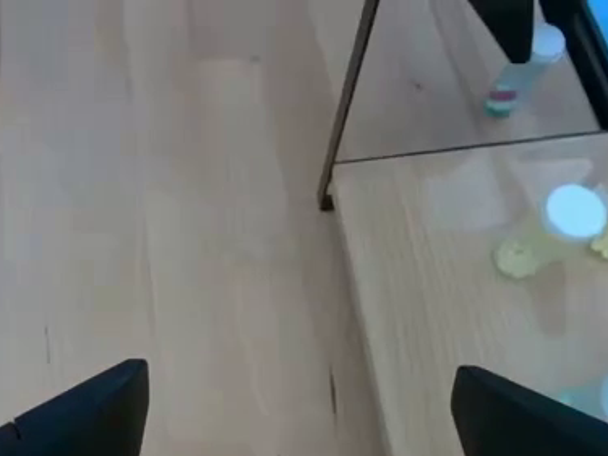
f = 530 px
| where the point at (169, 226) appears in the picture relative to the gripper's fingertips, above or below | above |
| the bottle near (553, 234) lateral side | right |
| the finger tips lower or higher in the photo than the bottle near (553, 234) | lower |
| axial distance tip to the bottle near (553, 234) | 0.13 m |
